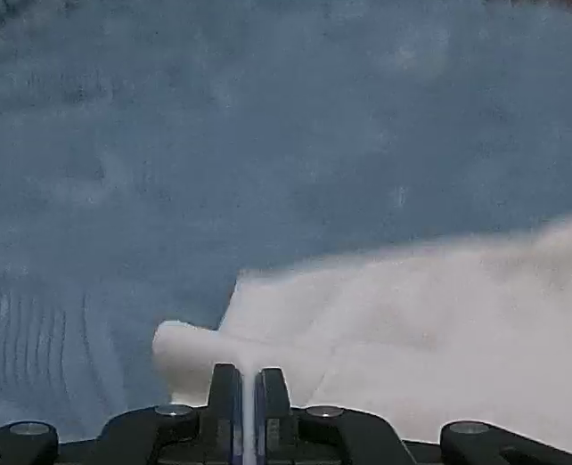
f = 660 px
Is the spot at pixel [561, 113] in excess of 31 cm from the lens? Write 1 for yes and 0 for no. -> 1
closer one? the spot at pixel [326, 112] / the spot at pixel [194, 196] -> spot at pixel [194, 196]
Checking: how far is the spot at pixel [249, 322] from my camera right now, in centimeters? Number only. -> 32.5
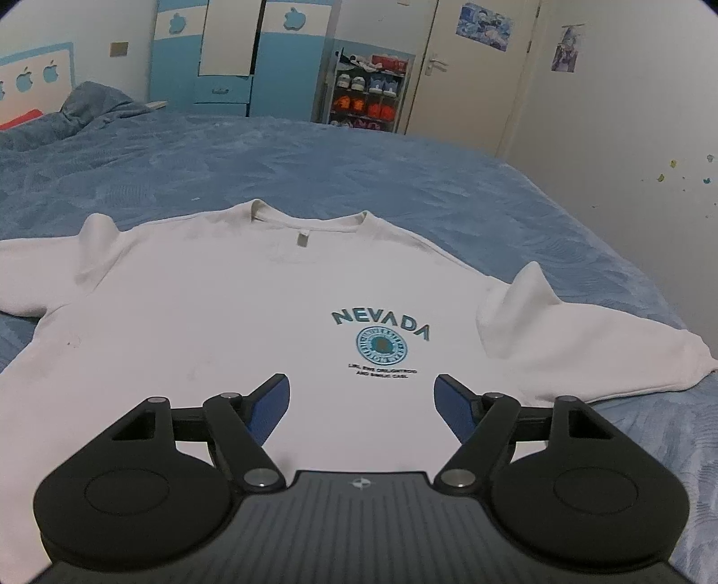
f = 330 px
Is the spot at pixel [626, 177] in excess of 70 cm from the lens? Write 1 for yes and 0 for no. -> 1
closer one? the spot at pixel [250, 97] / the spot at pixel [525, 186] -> spot at pixel [525, 186]
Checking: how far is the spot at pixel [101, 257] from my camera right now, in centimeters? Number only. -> 30.7
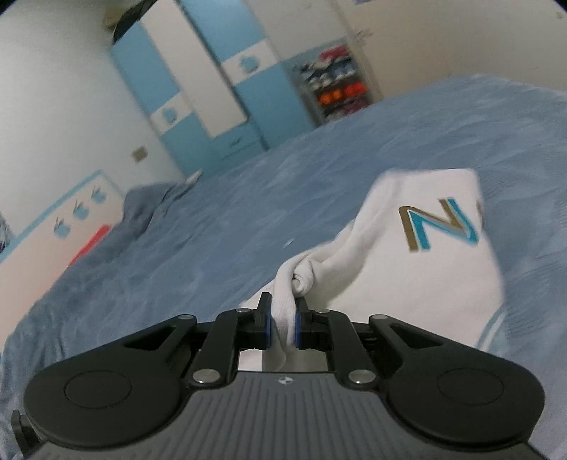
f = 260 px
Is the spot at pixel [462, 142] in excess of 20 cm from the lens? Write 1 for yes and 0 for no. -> 1
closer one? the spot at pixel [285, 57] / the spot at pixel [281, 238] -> spot at pixel [281, 238]
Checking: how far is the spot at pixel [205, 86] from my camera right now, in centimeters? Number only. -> 165.0
